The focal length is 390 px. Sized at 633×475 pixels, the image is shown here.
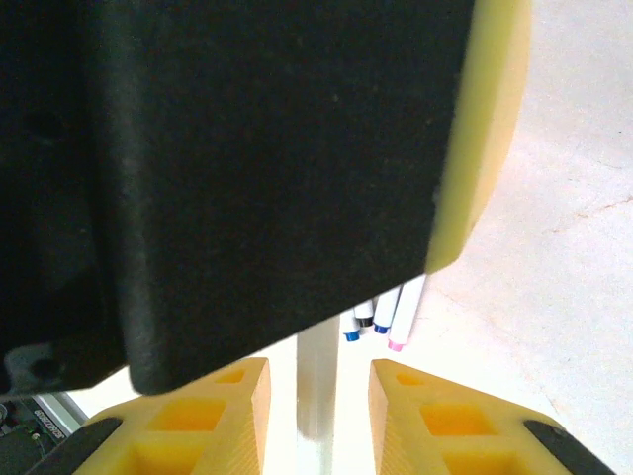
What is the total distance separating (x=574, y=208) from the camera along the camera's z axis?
16.7 cm

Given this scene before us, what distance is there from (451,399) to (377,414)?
19 millimetres

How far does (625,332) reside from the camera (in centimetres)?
16.2

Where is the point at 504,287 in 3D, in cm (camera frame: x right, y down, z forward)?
(9.0, 2.4, 18.2)

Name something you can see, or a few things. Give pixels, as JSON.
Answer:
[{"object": "white pen", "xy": [316, 422]}]

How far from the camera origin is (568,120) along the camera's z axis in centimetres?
16.5

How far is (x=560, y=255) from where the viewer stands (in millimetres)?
171

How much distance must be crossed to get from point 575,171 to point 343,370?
154 millimetres

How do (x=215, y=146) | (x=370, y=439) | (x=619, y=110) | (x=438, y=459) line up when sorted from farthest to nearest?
1. (x=370, y=439)
2. (x=619, y=110)
3. (x=438, y=459)
4. (x=215, y=146)

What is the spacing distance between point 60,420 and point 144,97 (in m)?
0.457

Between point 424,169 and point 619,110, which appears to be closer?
point 424,169

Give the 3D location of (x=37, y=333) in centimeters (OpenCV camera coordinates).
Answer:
(-2.8, 1.0, 3.8)

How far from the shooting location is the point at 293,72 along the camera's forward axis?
31mm

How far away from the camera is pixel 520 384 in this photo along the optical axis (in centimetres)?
18.2

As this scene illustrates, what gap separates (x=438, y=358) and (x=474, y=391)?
0.135 m

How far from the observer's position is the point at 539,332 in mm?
177

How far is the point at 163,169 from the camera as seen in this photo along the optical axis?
0.100 ft

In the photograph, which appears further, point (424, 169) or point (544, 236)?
point (544, 236)
